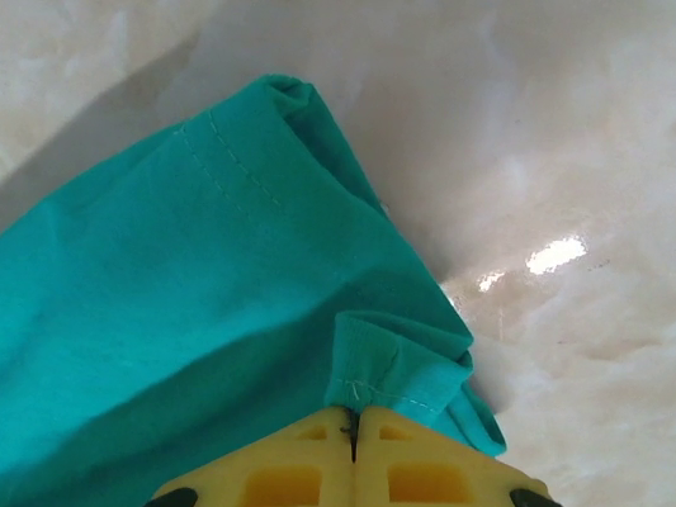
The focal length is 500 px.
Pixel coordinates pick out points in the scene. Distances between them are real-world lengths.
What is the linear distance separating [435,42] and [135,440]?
0.458 feet

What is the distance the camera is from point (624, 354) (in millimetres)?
141

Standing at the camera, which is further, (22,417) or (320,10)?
(22,417)

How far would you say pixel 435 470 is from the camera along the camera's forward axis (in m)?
0.071

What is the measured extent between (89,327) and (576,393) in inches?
5.45

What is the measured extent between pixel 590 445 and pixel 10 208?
181 mm

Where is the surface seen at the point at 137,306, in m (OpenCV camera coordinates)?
(-0.051, 0.013, 0.128)

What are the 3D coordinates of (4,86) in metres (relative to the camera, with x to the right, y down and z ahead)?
(-0.080, -0.040, 0.121)

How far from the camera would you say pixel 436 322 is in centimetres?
12.8

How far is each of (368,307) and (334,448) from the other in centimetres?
5.6

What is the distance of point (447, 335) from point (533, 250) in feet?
0.109

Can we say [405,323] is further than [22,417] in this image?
No

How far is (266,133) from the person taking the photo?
11.1 cm

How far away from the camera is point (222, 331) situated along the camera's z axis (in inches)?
5.21

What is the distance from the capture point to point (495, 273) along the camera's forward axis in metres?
0.134

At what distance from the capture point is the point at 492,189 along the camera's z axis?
0.125m

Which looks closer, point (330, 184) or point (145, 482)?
point (330, 184)

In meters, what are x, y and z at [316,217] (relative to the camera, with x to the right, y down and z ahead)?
(-0.005, -0.009, 0.119)

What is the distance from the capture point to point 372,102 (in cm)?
11.9

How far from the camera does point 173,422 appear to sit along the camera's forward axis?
0.485ft

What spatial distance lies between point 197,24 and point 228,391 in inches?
3.77
